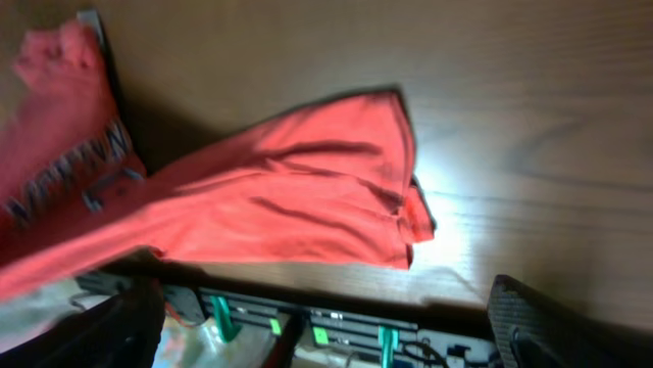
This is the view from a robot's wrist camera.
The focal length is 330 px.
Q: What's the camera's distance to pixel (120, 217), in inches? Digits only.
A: 12.5
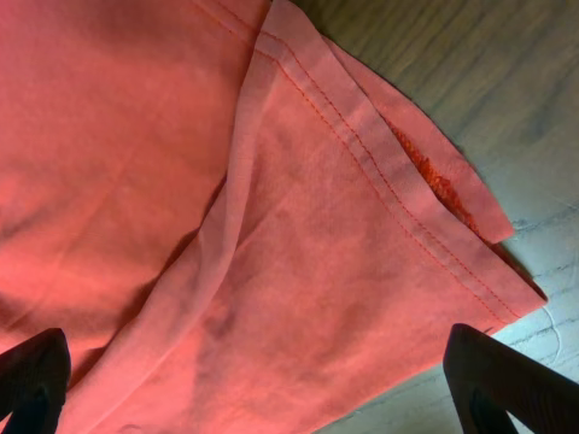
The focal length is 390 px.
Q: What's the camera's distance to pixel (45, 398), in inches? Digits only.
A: 3.2
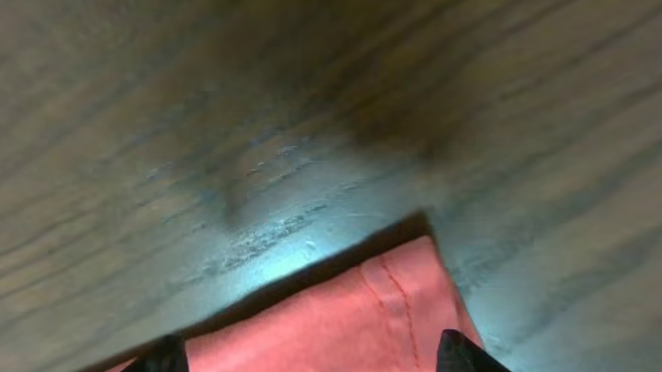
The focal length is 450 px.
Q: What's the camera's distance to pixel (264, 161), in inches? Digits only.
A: 4.3
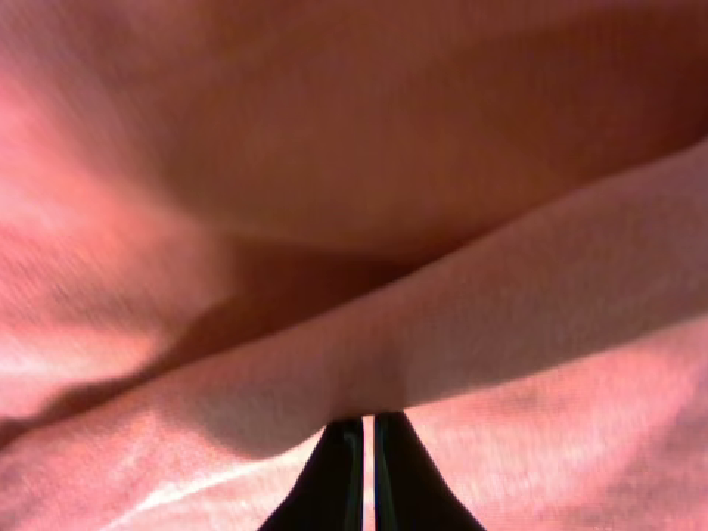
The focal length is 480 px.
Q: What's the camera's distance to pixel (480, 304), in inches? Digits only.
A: 3.4
